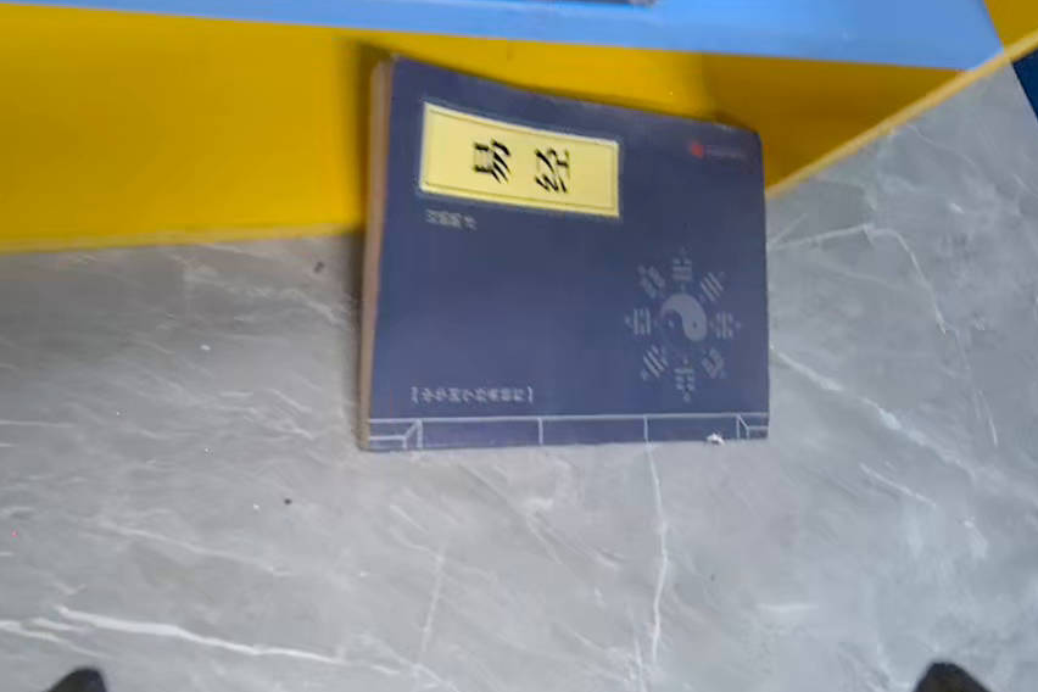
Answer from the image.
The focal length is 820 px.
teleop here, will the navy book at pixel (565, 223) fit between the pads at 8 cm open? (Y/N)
N

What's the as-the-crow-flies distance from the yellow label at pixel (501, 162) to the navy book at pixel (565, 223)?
3.5 cm

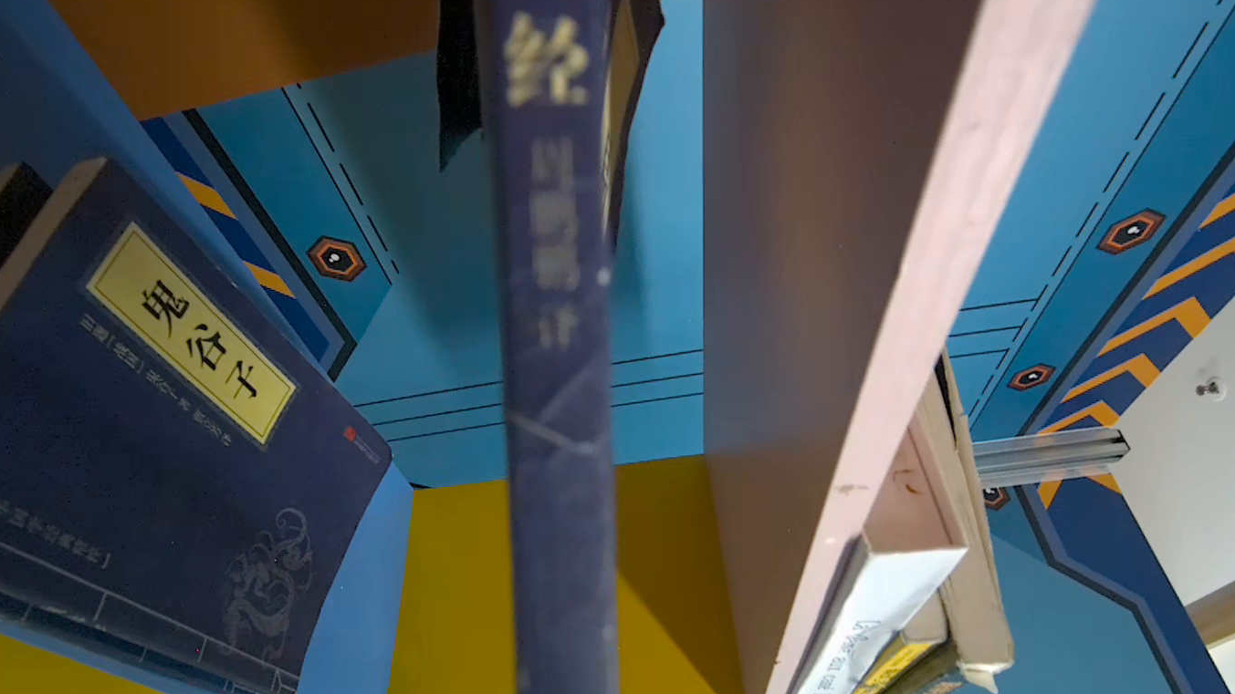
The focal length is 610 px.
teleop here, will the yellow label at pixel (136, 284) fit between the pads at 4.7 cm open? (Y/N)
Y

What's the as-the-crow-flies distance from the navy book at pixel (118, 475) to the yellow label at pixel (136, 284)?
6.3 cm

